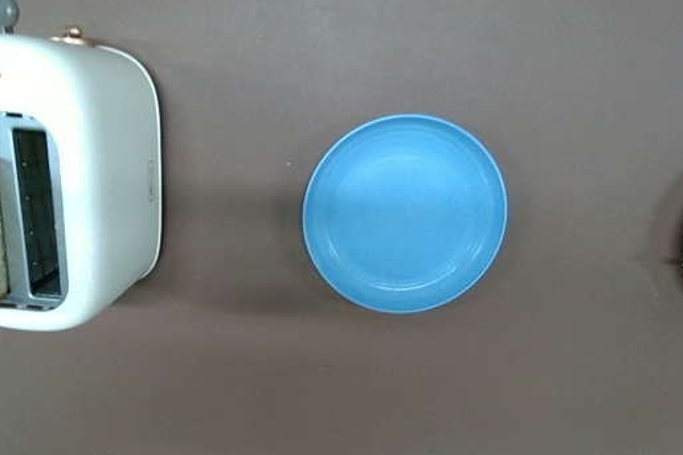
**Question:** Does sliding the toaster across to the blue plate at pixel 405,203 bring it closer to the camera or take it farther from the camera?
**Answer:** Farther.

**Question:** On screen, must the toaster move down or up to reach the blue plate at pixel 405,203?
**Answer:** Down.

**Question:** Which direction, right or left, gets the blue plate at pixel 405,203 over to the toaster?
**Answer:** Left.

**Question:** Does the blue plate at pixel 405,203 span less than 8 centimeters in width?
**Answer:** No.

